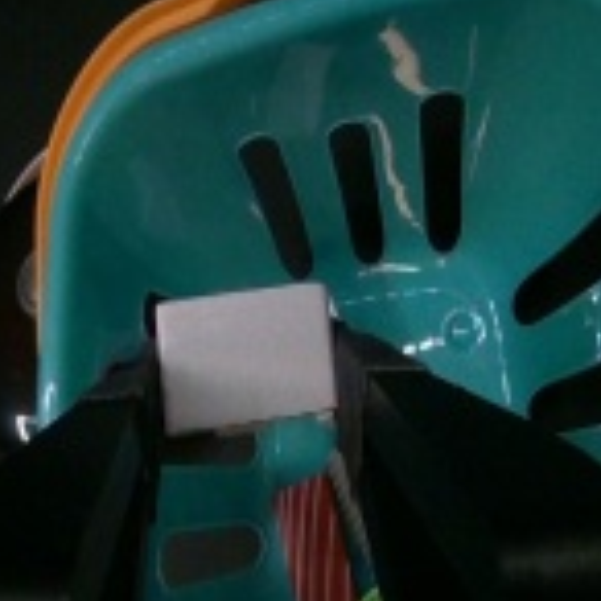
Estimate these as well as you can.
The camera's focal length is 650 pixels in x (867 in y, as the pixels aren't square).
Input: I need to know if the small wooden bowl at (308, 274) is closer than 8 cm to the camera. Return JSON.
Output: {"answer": null}
Input: Give a pixel on a white sushi block, and its distance along the optical axis in centimetres. Return JSON.
Output: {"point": [244, 356], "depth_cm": 13.5}
Input: Find the real distance, not the image one, between point (240, 364) and point (18, 541). [centimetres] Return JSON.
Output: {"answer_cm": 6.6}
